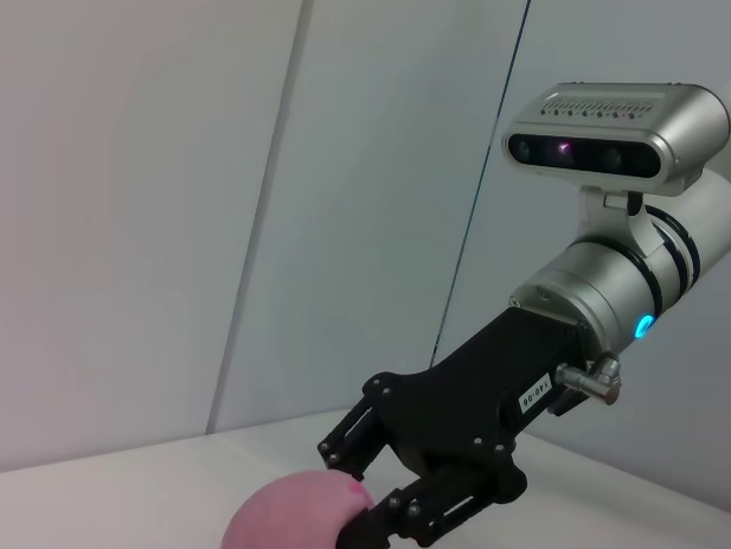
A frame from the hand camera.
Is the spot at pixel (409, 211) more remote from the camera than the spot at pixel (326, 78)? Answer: yes
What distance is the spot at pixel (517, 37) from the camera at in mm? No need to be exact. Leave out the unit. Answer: 936
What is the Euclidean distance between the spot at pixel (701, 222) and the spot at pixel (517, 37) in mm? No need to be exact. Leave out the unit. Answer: 633
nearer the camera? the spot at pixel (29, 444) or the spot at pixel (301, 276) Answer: spot at pixel (29, 444)
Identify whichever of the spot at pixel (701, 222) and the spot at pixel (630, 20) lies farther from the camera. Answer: spot at pixel (630, 20)
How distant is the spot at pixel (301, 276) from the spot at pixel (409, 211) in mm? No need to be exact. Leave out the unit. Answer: 188
